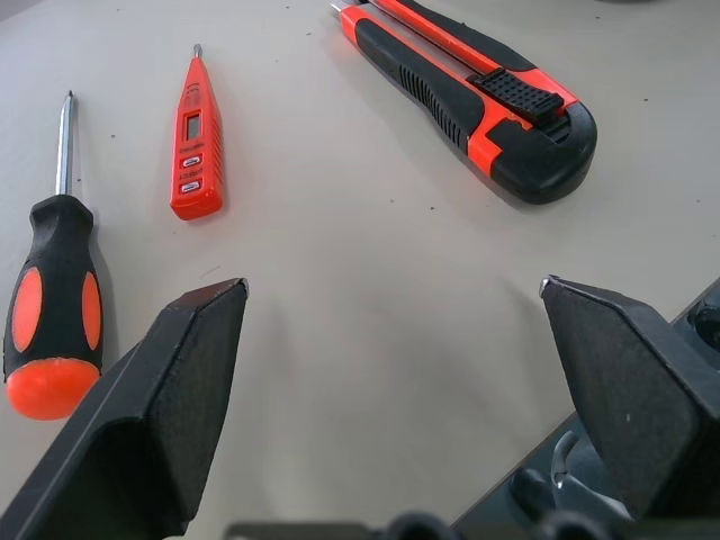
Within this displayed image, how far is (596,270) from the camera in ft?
0.39

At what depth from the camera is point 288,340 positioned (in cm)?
12.3

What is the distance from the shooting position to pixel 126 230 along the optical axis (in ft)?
0.54

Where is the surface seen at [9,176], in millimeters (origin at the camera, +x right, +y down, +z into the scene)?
(-152, -41, 190)

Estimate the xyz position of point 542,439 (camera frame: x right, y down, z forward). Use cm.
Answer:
(4.2, 3.9, 10.2)

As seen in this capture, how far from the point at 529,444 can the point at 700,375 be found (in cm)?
5.0

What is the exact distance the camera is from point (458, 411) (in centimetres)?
10.7

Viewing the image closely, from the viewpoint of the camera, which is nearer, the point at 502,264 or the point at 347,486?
the point at 347,486

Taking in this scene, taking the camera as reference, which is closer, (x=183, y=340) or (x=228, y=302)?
(x=183, y=340)

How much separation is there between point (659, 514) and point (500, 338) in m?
0.06

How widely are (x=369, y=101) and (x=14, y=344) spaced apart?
0.15 metres

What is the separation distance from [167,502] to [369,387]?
58 mm

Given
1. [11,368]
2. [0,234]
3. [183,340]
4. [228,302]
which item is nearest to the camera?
[183,340]

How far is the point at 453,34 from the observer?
171 millimetres

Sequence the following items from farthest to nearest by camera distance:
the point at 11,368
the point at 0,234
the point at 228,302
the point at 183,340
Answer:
the point at 0,234
the point at 11,368
the point at 228,302
the point at 183,340

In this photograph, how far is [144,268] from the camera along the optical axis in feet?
0.50

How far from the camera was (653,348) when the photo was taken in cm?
6.5

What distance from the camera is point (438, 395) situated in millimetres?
109

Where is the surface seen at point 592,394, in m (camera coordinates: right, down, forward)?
(0.042, 0.023, 0.080)

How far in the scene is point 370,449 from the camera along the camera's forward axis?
105 mm

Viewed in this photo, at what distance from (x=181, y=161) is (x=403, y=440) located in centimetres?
12.8

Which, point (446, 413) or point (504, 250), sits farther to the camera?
point (504, 250)

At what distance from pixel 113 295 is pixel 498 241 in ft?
0.41
